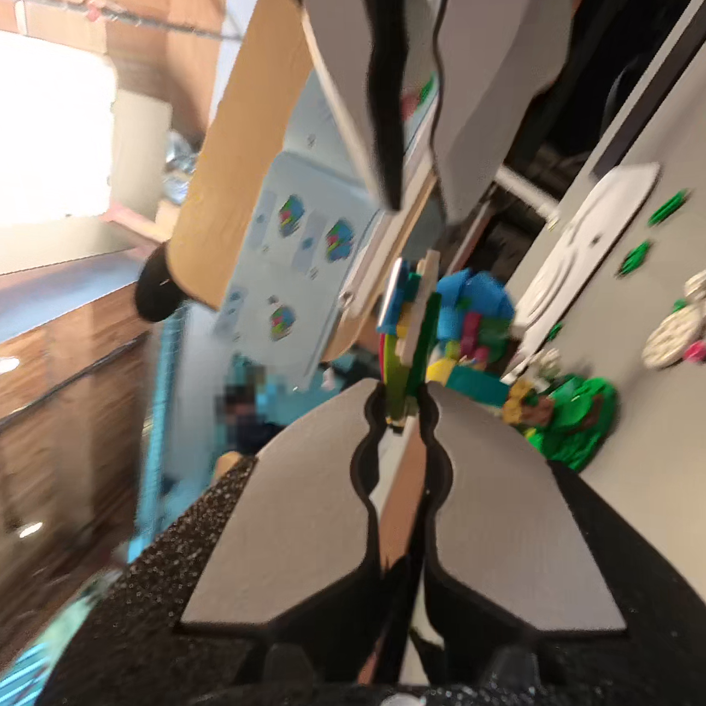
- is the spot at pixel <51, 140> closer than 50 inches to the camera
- yes
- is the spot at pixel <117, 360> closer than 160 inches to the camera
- no
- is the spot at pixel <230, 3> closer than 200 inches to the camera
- yes
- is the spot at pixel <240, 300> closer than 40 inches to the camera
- yes
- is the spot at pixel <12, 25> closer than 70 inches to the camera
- no
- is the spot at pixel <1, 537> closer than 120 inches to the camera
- no
